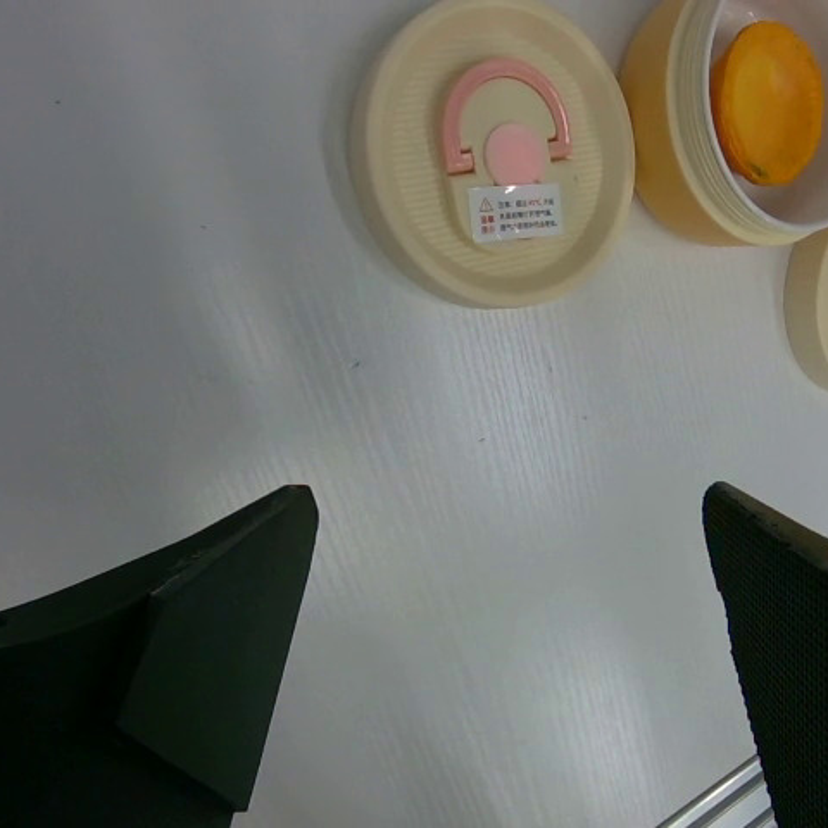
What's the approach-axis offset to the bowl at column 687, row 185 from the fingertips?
161mm
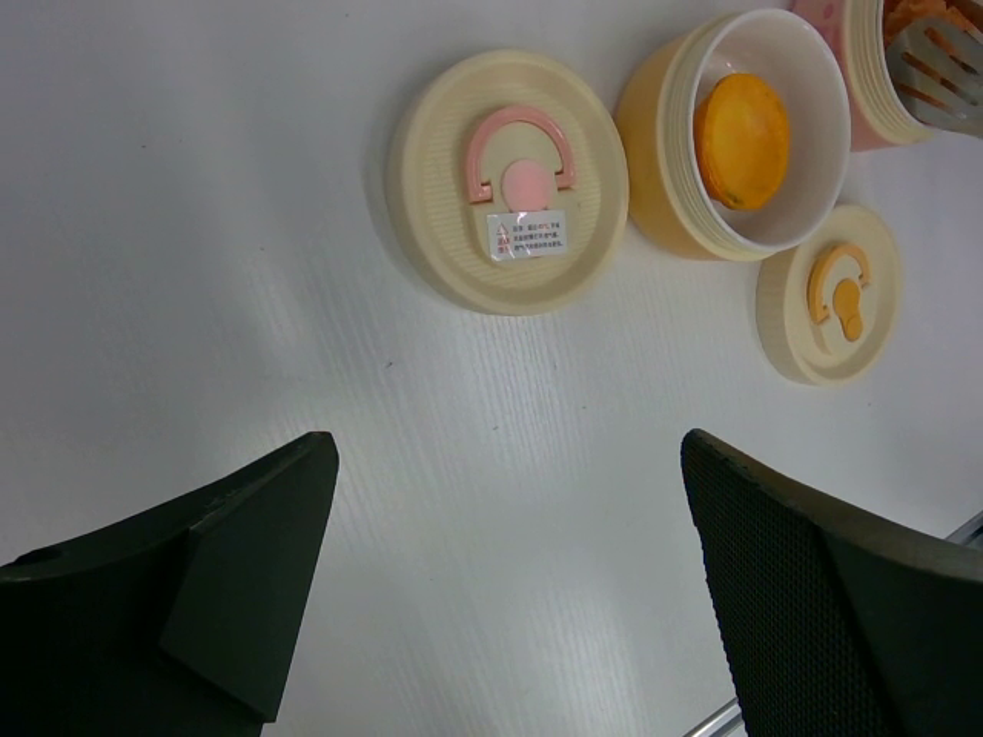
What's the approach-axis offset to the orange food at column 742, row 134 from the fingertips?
197mm
